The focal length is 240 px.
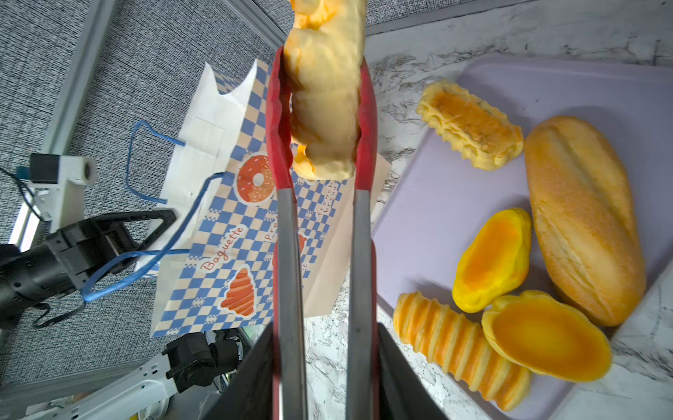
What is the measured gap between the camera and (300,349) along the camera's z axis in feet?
0.236

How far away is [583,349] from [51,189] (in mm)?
559

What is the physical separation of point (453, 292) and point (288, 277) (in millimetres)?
282

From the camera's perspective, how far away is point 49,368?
583mm

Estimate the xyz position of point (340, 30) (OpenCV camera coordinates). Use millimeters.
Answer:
(6, -67, 99)

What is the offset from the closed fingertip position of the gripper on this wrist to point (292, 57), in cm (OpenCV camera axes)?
(-1.4, -11.0, 0.9)

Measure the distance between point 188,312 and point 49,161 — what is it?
0.727 ft

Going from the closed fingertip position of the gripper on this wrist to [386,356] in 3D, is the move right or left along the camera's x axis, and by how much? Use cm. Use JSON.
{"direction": "right", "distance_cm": 1.9}

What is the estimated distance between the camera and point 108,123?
546 mm

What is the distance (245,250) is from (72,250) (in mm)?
179

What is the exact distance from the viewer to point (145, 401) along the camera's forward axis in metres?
0.417

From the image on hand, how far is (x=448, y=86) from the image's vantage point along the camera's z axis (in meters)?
0.331

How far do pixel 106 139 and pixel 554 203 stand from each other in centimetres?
82.0

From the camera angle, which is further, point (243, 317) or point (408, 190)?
point (408, 190)

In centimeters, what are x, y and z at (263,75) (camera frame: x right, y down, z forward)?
(-5.7, -10.8, 21.4)

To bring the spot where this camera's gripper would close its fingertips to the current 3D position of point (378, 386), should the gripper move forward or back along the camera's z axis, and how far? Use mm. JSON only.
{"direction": "back", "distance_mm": 25}

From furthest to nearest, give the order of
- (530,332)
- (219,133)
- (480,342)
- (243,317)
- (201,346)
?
(201,346), (219,133), (243,317), (480,342), (530,332)

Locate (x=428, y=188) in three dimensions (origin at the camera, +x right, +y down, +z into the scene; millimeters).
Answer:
(158, -20, 363)

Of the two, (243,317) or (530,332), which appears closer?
(530,332)

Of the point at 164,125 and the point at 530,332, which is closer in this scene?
the point at 530,332

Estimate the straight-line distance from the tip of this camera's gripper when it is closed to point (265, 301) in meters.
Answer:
0.242

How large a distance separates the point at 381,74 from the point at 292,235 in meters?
0.486

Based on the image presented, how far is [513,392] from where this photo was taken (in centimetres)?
23.2

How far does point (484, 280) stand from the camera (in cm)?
26.0

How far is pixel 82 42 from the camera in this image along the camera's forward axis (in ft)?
1.552

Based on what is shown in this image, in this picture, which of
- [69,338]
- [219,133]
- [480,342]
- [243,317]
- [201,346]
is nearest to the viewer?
[480,342]

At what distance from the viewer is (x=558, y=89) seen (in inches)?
11.47
